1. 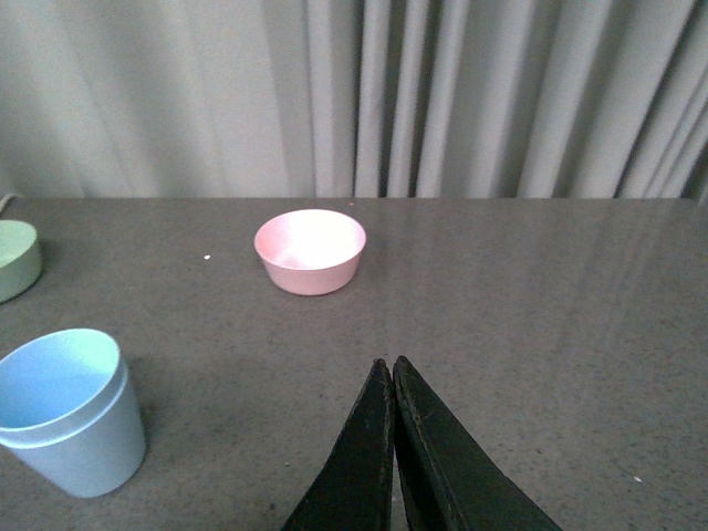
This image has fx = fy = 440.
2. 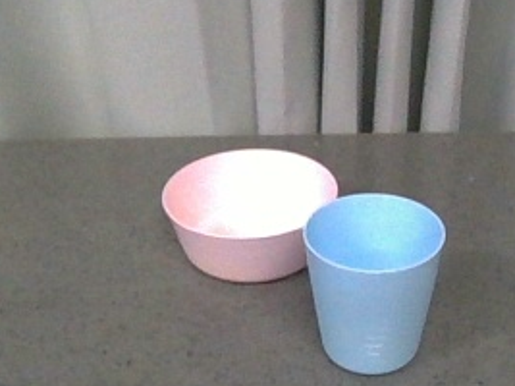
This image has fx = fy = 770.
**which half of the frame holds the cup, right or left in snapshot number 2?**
right

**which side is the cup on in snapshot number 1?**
left

